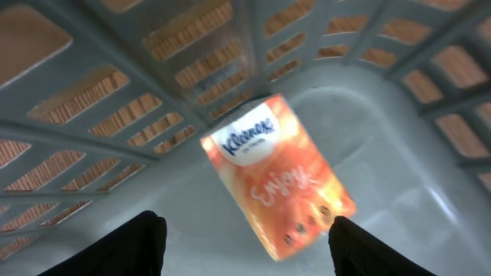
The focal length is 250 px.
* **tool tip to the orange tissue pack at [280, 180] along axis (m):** 0.032
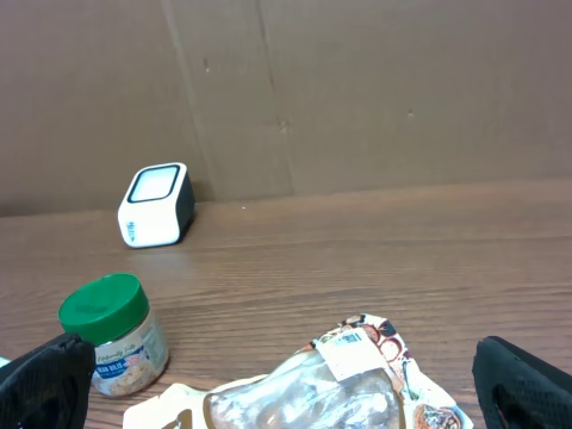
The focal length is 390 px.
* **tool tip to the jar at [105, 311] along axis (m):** 0.167
